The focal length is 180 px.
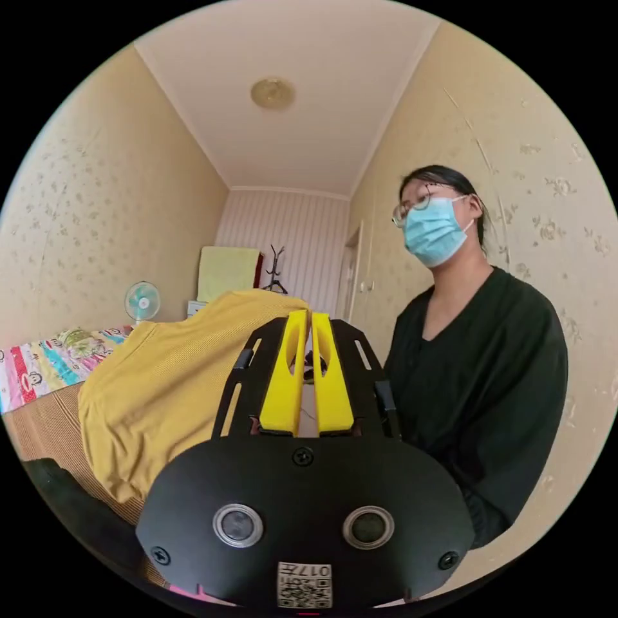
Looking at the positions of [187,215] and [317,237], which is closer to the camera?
[187,215]

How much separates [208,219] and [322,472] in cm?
357.3

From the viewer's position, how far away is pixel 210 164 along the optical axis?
2.08 m

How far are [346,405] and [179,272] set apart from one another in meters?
3.05

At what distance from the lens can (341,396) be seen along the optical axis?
0.235 ft

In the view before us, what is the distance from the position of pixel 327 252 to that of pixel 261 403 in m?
3.27

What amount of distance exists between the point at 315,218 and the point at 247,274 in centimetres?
160.4

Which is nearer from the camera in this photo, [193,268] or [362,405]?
[362,405]

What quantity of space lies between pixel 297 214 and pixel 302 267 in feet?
3.35

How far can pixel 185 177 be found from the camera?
1.73 m

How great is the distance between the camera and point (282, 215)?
3032 mm

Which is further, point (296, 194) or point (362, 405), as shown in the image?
point (296, 194)

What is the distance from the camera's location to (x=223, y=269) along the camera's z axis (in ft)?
8.74

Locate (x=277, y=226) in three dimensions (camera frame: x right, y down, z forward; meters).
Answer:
(-0.661, -1.602, 3.035)

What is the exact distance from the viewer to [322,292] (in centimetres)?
313.4

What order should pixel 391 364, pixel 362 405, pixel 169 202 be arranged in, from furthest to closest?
pixel 169 202 > pixel 391 364 > pixel 362 405

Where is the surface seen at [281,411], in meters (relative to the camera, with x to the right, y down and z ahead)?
(-0.013, 0.037, 0.065)

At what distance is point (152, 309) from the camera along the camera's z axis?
4.968ft

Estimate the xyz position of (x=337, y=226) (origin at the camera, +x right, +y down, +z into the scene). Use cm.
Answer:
(42.7, -161.7, 311.3)

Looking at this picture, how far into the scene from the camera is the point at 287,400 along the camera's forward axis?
7.0cm

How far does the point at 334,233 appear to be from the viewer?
10.225ft

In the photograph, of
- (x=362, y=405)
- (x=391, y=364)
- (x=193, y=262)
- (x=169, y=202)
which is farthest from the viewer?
(x=193, y=262)

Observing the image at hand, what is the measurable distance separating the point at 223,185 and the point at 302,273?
2.32 m
